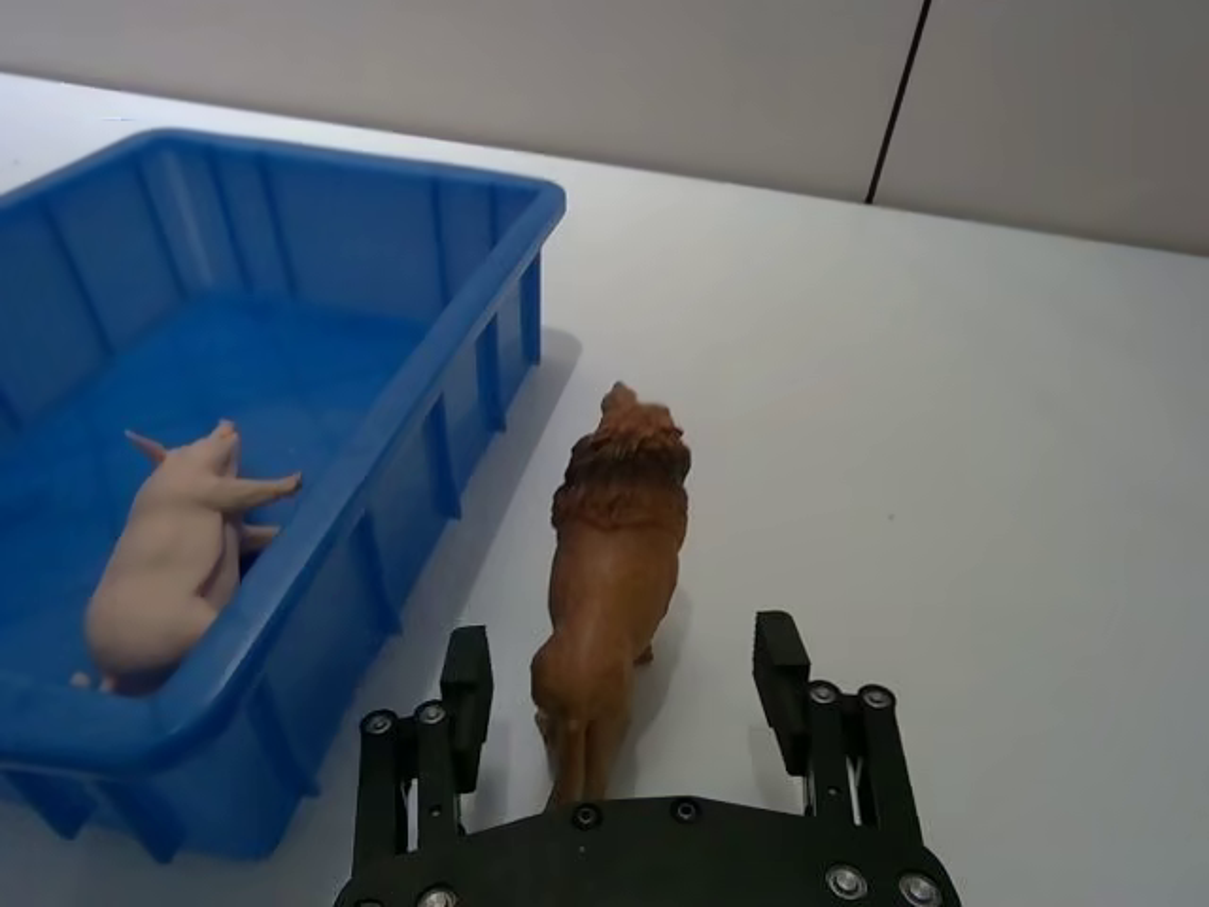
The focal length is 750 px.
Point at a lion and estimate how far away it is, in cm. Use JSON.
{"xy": [613, 548], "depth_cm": 17.0}
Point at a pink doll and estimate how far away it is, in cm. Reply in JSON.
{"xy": [159, 565], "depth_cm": 18.3}
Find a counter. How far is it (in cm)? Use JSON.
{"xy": [945, 414], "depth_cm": 31.2}
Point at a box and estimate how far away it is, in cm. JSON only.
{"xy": [454, 407], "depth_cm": 22.6}
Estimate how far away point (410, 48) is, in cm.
47.9
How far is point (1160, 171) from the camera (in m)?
0.417
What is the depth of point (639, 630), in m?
0.166
